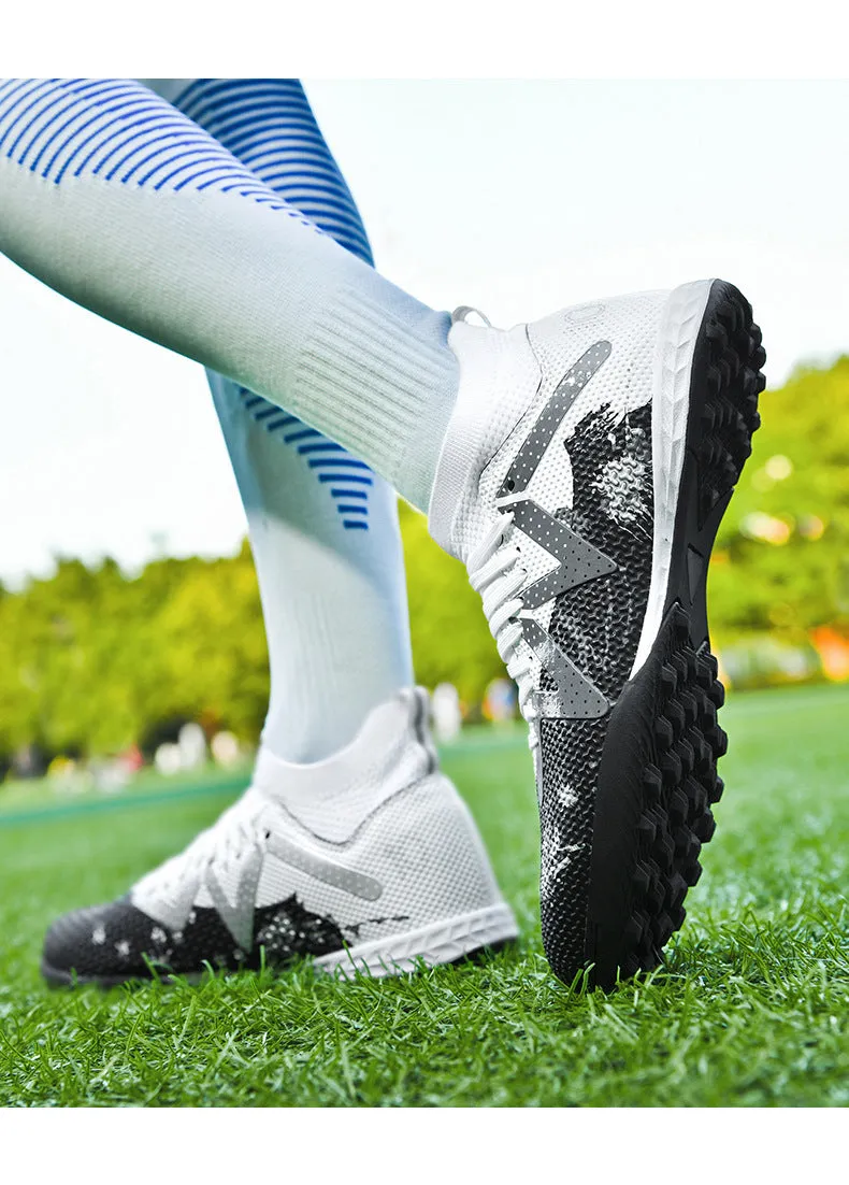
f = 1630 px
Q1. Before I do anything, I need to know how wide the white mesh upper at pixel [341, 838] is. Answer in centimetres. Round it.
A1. 9

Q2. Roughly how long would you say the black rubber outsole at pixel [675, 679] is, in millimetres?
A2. 263

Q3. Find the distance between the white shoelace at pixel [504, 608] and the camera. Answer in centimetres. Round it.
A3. 65

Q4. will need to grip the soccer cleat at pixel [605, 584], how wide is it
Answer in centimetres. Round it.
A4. 9

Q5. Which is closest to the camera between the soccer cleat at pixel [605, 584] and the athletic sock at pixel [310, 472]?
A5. soccer cleat

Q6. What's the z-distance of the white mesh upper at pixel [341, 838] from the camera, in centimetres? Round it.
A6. 77

